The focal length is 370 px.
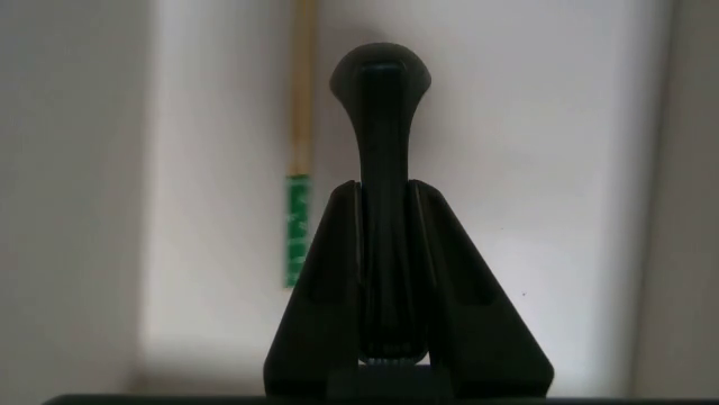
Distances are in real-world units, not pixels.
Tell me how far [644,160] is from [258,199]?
227mm

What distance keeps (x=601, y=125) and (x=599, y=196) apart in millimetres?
41

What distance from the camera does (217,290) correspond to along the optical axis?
243 mm

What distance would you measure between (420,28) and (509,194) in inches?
4.24

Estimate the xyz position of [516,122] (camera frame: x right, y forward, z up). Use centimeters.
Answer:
(9.0, 20.8, 4.5)

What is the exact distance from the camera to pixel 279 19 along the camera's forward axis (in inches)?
8.21

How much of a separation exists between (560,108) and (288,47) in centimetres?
16.0

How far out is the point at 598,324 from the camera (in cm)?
22.3

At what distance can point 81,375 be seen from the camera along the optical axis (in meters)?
0.217

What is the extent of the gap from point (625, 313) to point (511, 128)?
5.21 inches

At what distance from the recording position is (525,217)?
0.720 feet

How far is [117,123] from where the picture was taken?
21.6 cm

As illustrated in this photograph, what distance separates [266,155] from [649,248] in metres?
0.230

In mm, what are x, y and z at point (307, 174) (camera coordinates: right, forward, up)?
(-31, 228, 17)

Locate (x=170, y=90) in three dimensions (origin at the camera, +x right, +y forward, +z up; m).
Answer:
(-0.113, 0.219, 0.067)

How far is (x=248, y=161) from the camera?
22.5 centimetres

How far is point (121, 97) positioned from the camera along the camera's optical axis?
216mm

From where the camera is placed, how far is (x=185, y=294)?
244mm
